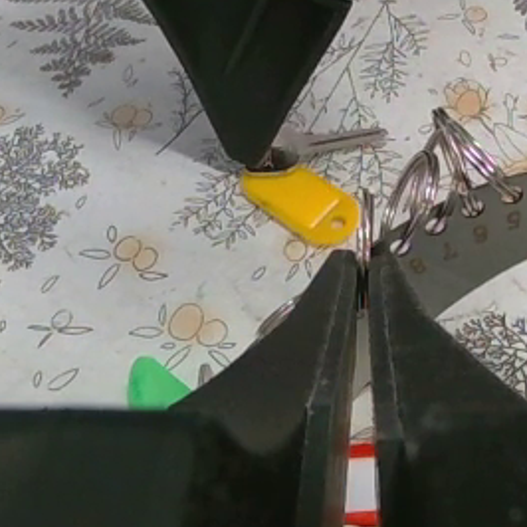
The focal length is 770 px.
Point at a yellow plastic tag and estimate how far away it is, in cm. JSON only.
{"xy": [298, 195], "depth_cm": 27.1}
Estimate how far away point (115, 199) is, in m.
0.277
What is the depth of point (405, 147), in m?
0.286
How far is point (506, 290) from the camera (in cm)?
25.2
